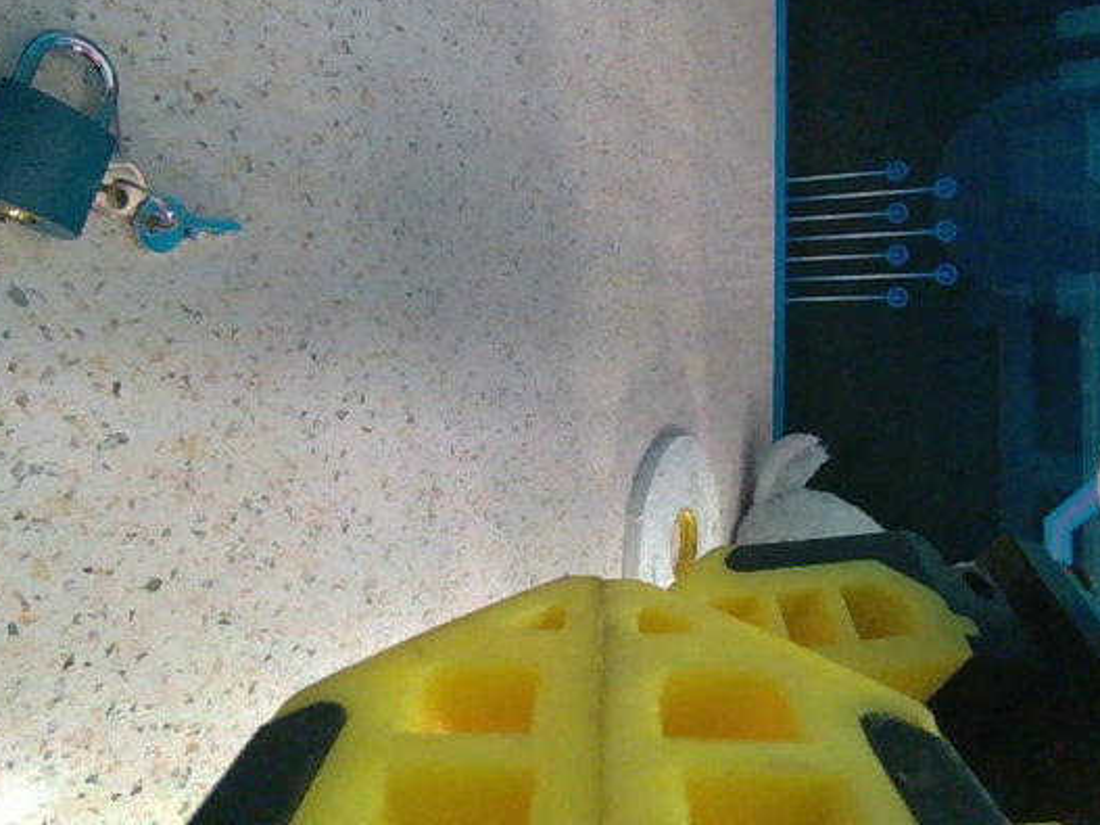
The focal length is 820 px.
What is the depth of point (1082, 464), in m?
0.625
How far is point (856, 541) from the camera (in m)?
0.139
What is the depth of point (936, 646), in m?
0.122
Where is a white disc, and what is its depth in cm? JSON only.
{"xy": [675, 496], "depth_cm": 45.6}
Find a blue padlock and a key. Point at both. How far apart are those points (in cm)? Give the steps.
Blue padlock: at (34, 157), depth ~ 16.1 cm
Key: at (163, 224), depth ~ 19.1 cm
Gap in the image plane ~ 1.4 cm
Depth gap = 19.1 - 16.1 = 3.0 cm
Distance = sqrt(gap in the image plane**2 + depth gap**2) = sqrt(1.4**2 + 3.0**2) = 3.3 cm
